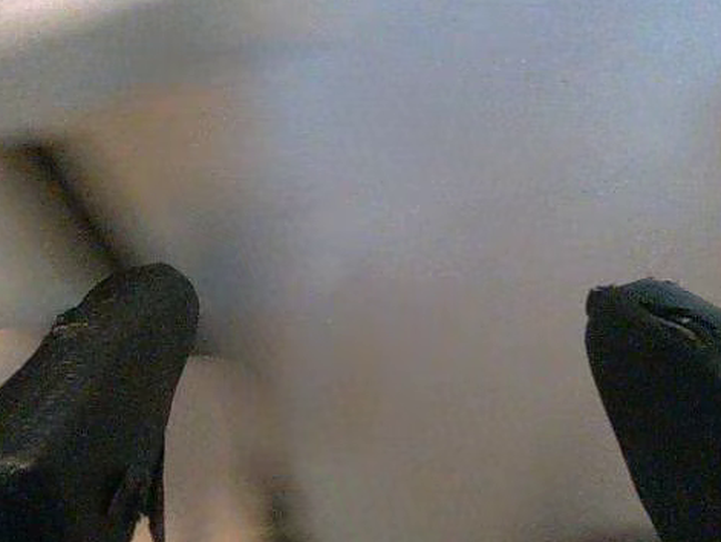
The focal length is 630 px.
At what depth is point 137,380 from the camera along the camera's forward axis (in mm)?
76

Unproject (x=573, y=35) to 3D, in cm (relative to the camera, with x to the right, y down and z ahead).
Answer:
(8.1, -9.0, 23.7)

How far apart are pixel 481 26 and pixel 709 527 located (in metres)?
0.194

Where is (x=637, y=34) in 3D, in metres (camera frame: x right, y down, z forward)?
(0.107, -0.091, 0.240)

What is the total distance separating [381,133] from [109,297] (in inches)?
7.44

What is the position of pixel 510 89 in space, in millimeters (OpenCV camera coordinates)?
(60, -73, 250)

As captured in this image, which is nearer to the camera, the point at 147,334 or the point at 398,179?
the point at 147,334

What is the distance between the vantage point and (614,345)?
96 mm

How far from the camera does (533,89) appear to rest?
252mm

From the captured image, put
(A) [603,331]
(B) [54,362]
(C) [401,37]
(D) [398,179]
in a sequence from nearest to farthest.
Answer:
(B) [54,362], (A) [603,331], (C) [401,37], (D) [398,179]

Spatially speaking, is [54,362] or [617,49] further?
[617,49]

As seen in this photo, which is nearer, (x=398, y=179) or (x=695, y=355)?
(x=695, y=355)

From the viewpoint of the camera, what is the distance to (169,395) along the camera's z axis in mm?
90

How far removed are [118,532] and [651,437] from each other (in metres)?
0.070

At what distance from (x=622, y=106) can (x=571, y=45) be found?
0.135 ft

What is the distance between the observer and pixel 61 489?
62mm

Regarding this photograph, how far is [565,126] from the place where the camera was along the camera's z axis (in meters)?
0.267

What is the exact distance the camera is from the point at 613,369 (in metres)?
0.097

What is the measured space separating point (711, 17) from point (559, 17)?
61 millimetres

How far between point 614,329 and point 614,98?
0.195 metres

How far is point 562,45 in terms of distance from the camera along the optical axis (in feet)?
0.786

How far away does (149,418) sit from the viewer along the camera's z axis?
8.0 centimetres

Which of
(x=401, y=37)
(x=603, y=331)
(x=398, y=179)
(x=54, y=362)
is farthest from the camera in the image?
(x=398, y=179)
